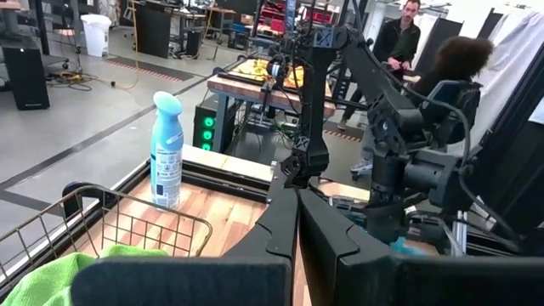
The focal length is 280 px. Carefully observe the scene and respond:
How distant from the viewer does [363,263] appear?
5.5cm

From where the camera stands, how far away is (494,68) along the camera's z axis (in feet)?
9.587

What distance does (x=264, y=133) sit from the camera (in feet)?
9.114

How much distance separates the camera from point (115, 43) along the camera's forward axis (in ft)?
17.198

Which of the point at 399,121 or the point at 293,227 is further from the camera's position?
the point at 399,121

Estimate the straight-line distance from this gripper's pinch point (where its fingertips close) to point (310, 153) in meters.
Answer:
0.501

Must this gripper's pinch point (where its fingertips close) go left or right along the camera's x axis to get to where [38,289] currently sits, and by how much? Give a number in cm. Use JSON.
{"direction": "left", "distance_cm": 26.2}

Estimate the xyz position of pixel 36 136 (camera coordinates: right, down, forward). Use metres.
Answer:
(-2.013, -0.162, 2.314)

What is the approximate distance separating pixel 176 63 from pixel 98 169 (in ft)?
11.646

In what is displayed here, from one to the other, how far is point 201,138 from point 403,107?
1967mm

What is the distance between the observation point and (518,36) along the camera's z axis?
276.1 cm

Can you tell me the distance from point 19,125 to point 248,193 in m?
2.807

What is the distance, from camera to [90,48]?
453.9 centimetres

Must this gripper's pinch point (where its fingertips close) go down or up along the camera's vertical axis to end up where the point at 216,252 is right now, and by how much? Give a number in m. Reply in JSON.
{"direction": "down", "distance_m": 0.166}

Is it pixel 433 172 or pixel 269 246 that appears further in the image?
pixel 433 172

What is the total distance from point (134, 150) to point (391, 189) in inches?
94.68

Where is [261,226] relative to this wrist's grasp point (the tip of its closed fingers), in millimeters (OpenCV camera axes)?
(-13, 0, -37)

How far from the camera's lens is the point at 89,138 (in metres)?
2.450

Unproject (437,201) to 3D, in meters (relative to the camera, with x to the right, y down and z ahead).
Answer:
(0.237, 0.066, 0.396)

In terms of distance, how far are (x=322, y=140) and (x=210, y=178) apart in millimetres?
307

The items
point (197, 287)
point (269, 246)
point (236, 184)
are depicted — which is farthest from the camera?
point (236, 184)

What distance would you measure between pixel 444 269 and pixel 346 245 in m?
0.030

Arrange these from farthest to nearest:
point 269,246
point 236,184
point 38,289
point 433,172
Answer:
point 236,184 > point 433,172 > point 38,289 > point 269,246

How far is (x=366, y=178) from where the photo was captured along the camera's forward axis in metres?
2.690

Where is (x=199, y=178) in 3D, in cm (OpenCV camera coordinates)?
(-18.9, 6.0, 69.9)

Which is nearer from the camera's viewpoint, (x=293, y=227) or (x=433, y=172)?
(x=293, y=227)

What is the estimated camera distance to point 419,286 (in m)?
0.035
